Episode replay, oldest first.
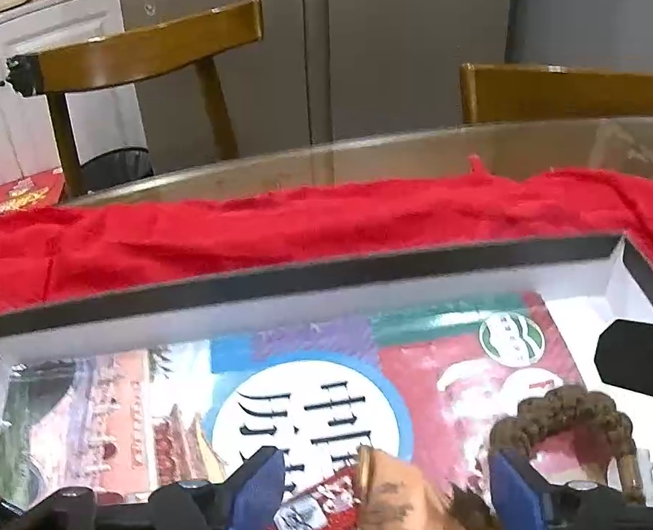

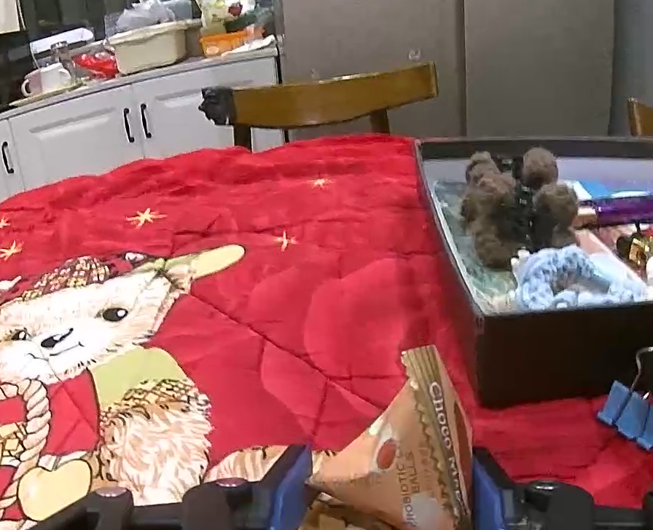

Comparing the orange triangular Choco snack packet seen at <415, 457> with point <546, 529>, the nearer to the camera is point <546, 529>.
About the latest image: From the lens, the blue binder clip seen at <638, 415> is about 0.157m away.
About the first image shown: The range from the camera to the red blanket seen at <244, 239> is 0.305m.
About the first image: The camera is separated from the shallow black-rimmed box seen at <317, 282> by 0.242m.
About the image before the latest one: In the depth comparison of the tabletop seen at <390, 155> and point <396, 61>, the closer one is the tabletop seen at <390, 155>.
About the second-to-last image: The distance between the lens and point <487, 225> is 0.312m.
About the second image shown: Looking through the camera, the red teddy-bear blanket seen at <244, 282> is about 0.300m away.
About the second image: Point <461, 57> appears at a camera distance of 1.346m.
